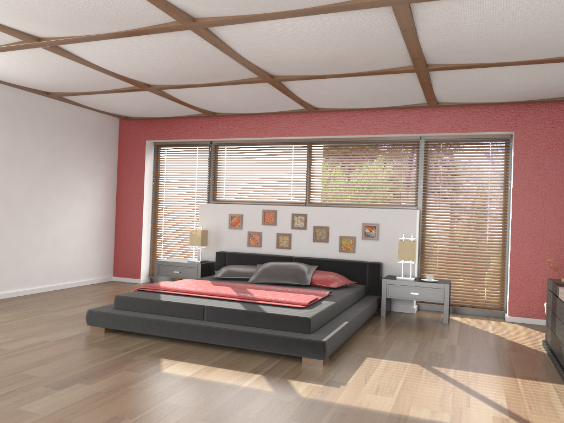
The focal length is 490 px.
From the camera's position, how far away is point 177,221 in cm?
715

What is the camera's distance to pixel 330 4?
9.73ft

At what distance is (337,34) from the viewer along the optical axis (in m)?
3.37

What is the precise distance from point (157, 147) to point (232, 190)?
1.42 m

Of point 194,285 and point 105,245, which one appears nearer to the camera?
point 194,285

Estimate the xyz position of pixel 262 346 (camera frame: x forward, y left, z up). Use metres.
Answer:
(3.67, 0.15, -1.02)

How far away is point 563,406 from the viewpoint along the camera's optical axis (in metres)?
2.93

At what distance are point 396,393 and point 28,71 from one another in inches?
165

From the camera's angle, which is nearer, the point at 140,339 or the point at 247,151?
the point at 140,339

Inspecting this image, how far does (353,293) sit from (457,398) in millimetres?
2132

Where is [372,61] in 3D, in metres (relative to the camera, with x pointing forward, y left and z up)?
(3.93, -0.73, 1.21)

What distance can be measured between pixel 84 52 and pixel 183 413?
300 cm

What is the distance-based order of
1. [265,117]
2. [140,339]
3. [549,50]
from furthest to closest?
1. [265,117]
2. [140,339]
3. [549,50]

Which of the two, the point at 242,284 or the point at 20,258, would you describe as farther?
the point at 20,258

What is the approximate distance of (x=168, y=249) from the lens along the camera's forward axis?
722 centimetres

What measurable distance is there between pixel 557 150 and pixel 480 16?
2.89 metres

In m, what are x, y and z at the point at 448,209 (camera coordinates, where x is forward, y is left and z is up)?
(5.80, -1.97, 0.02)

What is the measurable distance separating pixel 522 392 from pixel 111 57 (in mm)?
3965

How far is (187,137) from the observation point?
6920mm

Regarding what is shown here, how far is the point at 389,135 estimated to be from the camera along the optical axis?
594 cm

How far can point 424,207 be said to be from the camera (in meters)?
5.92

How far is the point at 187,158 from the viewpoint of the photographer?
7120 mm

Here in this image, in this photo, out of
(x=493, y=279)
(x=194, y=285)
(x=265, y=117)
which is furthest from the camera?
(x=265, y=117)
